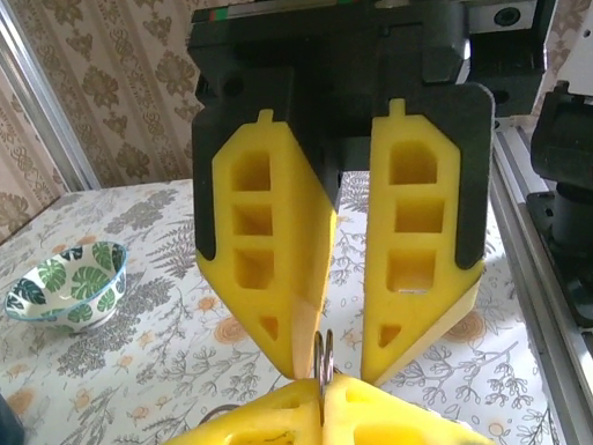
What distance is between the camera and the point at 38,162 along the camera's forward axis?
2.620 ft

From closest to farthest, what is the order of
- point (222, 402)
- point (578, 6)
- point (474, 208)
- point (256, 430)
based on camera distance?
point (256, 430), point (474, 208), point (222, 402), point (578, 6)

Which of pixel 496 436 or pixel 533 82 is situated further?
pixel 496 436

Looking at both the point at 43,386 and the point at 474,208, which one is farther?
the point at 43,386

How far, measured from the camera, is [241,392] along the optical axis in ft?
1.175

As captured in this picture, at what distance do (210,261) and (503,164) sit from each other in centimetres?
55.2

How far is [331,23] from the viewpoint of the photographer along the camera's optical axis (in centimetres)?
11.0

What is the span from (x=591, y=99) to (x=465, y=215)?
1.006ft

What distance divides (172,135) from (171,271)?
1.100ft

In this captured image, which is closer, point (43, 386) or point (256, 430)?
point (256, 430)

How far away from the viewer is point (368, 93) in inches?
4.98

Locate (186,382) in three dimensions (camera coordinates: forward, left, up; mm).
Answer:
(380, 93, -135)

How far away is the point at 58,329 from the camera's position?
0.482m

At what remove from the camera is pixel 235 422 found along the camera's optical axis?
72 millimetres

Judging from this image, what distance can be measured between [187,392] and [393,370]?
0.308m

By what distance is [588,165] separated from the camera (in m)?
0.325

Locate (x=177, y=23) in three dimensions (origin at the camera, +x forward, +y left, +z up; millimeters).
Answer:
(681, 176, 295)

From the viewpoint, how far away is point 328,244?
0.481ft

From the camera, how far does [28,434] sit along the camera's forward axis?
1.215ft

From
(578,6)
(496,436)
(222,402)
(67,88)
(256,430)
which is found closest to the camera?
(256,430)

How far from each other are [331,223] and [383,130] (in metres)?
0.054

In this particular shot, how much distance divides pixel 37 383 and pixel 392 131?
44.6cm

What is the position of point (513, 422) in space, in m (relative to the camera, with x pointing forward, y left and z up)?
(0.286, -0.143, -0.132)
